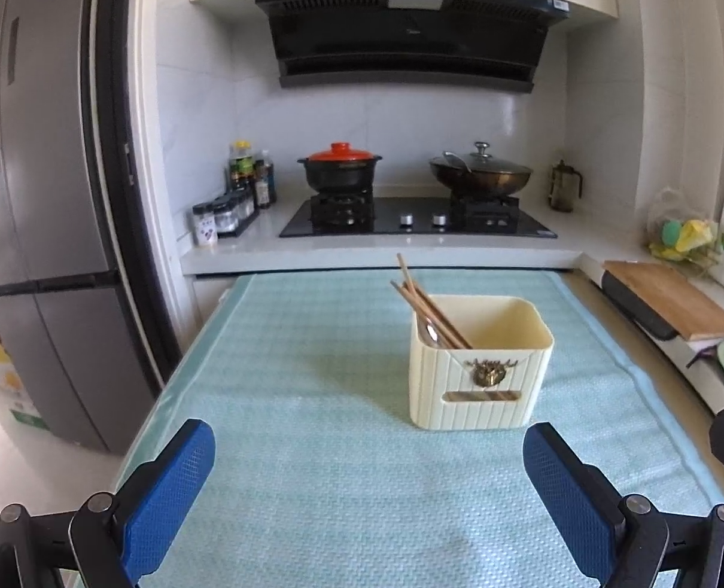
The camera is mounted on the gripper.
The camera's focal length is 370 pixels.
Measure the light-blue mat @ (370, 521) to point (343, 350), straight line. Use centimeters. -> 31
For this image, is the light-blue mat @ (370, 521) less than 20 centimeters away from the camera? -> nope
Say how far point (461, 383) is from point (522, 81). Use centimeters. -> 116
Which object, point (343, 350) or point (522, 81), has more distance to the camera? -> point (522, 81)
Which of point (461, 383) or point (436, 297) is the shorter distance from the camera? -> point (461, 383)
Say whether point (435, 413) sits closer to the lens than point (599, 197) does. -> yep
